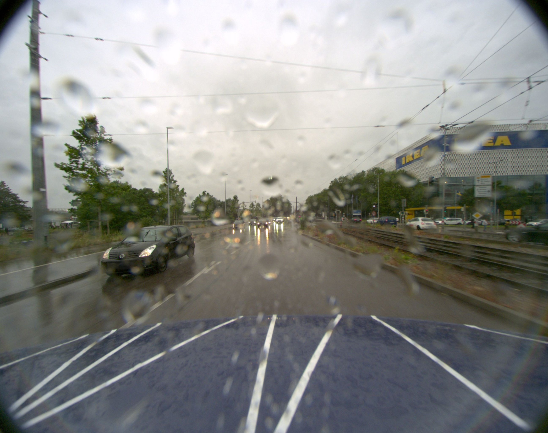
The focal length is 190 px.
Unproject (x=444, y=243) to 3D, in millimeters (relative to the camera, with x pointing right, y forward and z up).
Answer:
(11063, 12576, -1593)

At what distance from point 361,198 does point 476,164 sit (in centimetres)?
3769

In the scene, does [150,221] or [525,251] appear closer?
[525,251]

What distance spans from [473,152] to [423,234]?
246 feet

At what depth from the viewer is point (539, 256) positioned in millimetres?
8584

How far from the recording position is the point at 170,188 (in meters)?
25.4

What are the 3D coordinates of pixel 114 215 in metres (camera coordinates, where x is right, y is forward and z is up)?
(-38.88, 46.50, 0.65)

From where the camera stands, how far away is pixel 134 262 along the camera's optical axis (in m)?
5.40

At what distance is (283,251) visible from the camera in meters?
9.63

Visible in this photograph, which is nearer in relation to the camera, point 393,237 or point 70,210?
point 393,237

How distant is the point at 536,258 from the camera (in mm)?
8228

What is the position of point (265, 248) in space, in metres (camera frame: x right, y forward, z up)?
(-0.55, 10.75, -1.64)

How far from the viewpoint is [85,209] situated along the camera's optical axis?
43.4 m

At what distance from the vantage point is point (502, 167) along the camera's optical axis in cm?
6422

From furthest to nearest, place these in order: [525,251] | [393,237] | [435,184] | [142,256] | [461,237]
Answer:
[435,184] > [393,237] > [461,237] > [525,251] > [142,256]

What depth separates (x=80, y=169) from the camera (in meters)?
12.3

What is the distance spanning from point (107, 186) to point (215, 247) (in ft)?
32.4

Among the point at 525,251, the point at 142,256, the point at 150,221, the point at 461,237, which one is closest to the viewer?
the point at 142,256

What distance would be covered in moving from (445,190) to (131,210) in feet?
210

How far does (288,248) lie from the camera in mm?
10361

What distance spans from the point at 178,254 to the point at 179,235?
2.49 feet

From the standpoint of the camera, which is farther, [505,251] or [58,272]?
[505,251]

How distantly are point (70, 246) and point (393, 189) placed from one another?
247 ft
